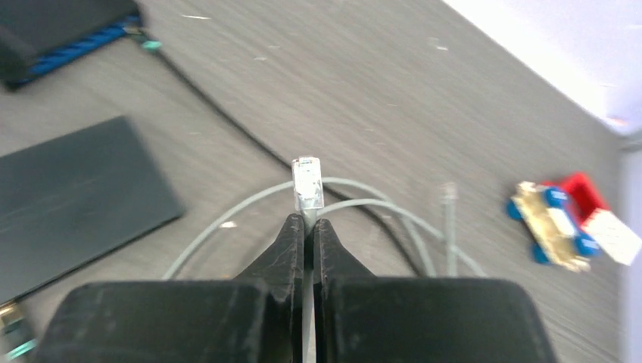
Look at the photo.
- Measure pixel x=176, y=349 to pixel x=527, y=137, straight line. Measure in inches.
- Roughly 22.9 inches
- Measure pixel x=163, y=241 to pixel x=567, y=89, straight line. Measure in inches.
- Roughly 27.4 inches
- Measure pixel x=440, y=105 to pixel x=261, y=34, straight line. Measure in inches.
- Roughly 10.1 inches
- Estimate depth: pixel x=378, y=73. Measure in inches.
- Roughly 17.0 inches
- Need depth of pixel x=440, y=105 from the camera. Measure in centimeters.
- Roughly 45.2 centimeters
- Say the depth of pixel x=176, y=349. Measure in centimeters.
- Roughly 3.1 centimeters
